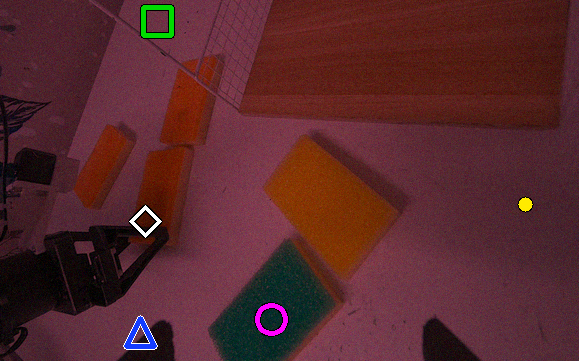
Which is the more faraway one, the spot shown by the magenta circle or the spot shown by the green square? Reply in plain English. Of the spot shown by the magenta circle and the spot shown by the green square, the one farther from the camera is the spot shown by the green square.
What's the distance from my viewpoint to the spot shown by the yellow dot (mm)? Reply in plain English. By my estimate, the spot shown by the yellow dot is 200 mm from the camera.
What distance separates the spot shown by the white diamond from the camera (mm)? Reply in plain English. The picture puts the spot shown by the white diamond at a depth of 382 mm.
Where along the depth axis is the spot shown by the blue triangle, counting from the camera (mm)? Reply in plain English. From where the picture was taken, the spot shown by the blue triangle is about 361 mm away.
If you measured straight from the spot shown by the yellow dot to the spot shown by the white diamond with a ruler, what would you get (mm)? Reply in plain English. Straight-line distance, the spot shown by the yellow dot to the spot shown by the white diamond: 393 mm.
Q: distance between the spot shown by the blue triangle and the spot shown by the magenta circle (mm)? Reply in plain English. The spot shown by the blue triangle and the spot shown by the magenta circle sit about 201 mm from each other.
